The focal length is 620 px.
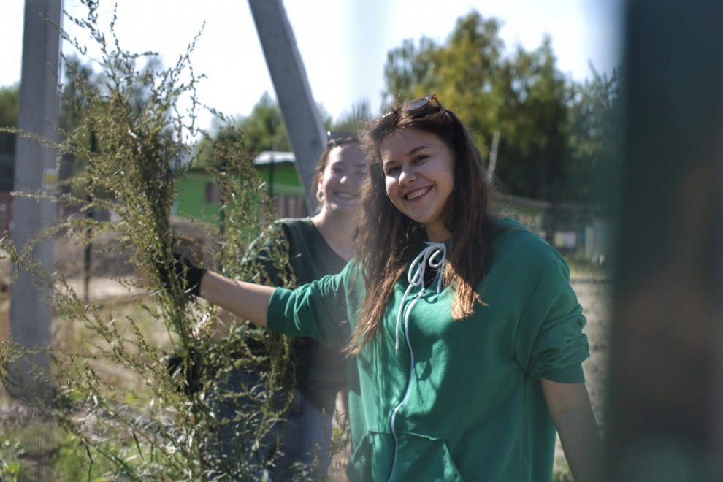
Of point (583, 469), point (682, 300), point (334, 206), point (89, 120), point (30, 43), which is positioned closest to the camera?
point (682, 300)

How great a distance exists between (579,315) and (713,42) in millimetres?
940

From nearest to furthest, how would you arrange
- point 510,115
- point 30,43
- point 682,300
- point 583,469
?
point 682,300, point 583,469, point 30,43, point 510,115

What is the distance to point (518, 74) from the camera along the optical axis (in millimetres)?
9305

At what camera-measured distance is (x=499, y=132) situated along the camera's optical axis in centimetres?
924

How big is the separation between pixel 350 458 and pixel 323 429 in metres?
0.18

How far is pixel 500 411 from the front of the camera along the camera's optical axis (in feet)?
4.84

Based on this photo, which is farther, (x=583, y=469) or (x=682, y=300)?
(x=583, y=469)

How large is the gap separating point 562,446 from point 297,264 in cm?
117

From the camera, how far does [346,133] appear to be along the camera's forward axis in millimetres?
2354

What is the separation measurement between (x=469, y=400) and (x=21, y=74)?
3412 millimetres

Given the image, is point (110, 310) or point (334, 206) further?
point (110, 310)

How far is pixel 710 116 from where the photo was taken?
64cm

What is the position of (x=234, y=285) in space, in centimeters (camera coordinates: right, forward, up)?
(-41, 202, -14)

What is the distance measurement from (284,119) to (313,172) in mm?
302

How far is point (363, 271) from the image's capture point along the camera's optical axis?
73.0 inches

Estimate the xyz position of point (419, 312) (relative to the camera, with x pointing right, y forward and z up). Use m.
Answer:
(0.15, 1.59, -0.18)

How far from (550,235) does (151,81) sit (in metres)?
2.24

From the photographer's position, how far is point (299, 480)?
216 cm

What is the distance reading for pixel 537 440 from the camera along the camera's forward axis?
5.08 feet

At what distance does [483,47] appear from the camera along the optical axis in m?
10.2

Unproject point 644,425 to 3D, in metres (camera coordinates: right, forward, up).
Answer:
(0.32, 0.71, -0.21)
